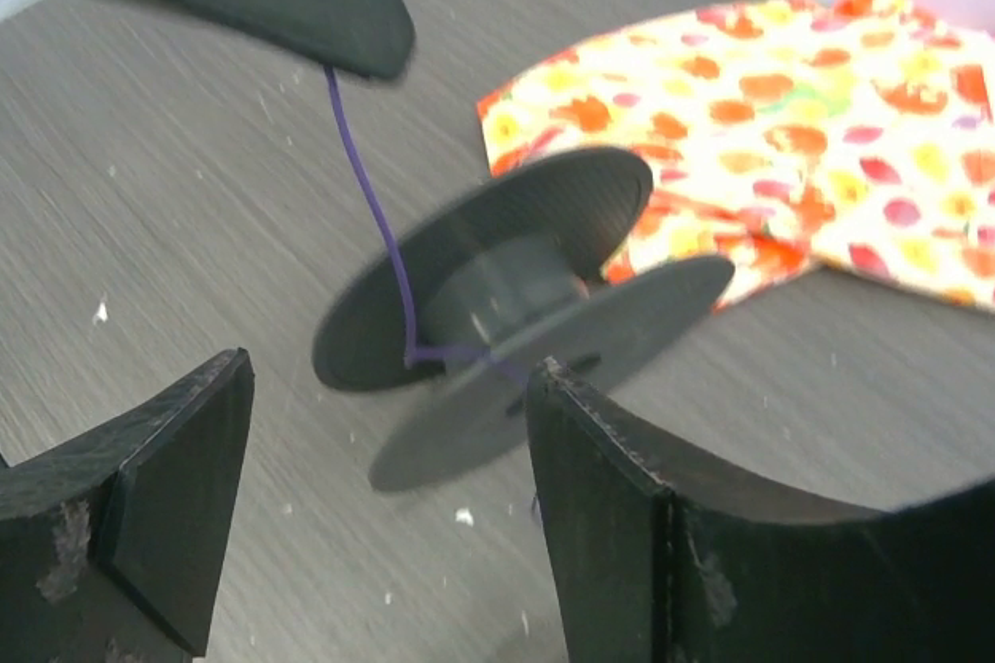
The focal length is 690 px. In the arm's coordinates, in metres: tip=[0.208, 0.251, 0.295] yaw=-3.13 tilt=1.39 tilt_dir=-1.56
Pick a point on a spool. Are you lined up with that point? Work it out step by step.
Spool: pixel (513, 290)
Going straight down, the gripper lands at: (410, 565)
Gap right in the image ≈ 0.051 m
Gap up in the image ≈ 0.096 m
Image right, in the arm's axes = (cos(yaw), sin(yaw)) = (cos(-3.13), sin(-3.13)) = (-1.000, -0.012)
Image up, in the arm's axes = (-sin(yaw), cos(yaw)) = (0.012, -1.000)
Move = gap right · image right + gap up · image up = 0.051 · (-1.000, -0.012) + 0.096 · (0.012, -1.000) = (-0.050, -0.097) m
New position = tip + move = (0.208, 0.251) + (-0.050, -0.097) = (0.158, 0.154) m
Distance to move = √((-0.050)² + (-0.097)²) = 0.109 m
Lined up (within 0.02 m)? 0.109 ≥ 0.02, so no
